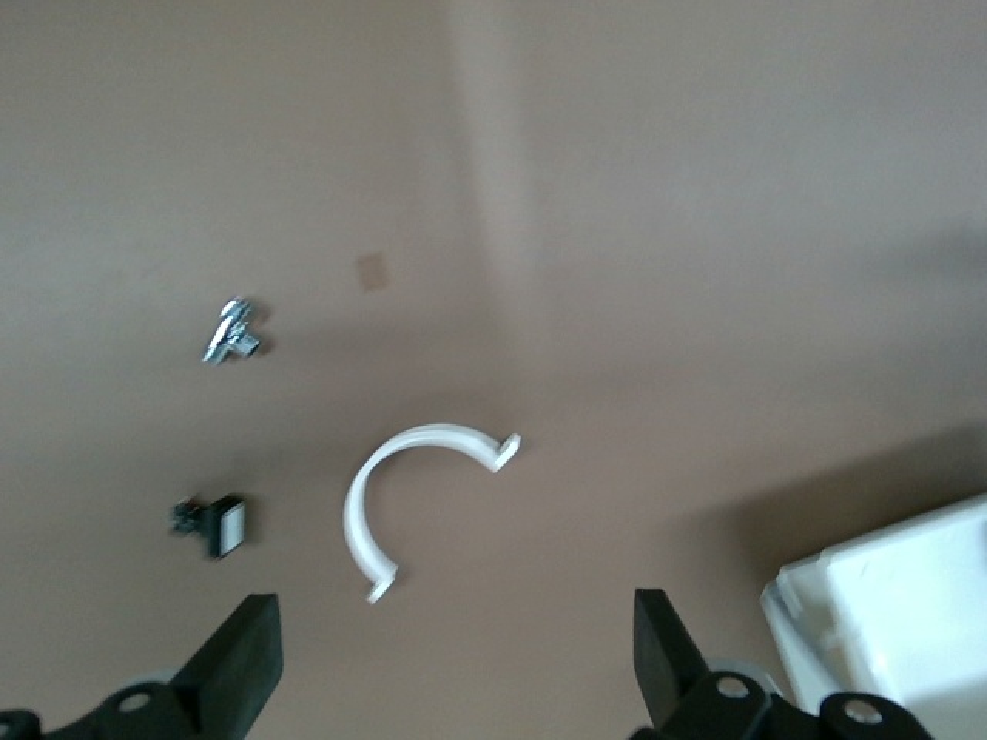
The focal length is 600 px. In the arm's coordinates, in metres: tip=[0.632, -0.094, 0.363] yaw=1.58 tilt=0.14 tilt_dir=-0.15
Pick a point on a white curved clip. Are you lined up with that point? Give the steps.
White curved clip: pixel (457, 438)
Spot straight below the gripper: (495, 353)
Gap right in the picture ≈ -0.036 m
Gap up in the picture ≈ -0.074 m
Picture right, in the arm's axes = (cos(yaw), sin(yaw)) = (cos(1.58), sin(1.58)) = (-0.009, 1.000)
Picture up, in the arm's axes = (-sin(yaw), cos(yaw)) = (-1.000, -0.009)
Move = gap right · picture right + gap up · picture up = -0.036 · (-0.009, 1.000) + (-0.074) · (-1.000, -0.009) = (0.074, -0.035) m
New position = tip + move = (0.632, -0.094) + (0.074, -0.035) = (0.706, -0.129) m
Distance to move = √(0.074² + (-0.035)²) = 0.082 m
Lined up (within 0.02 m)? 0.082 ≥ 0.02, so no
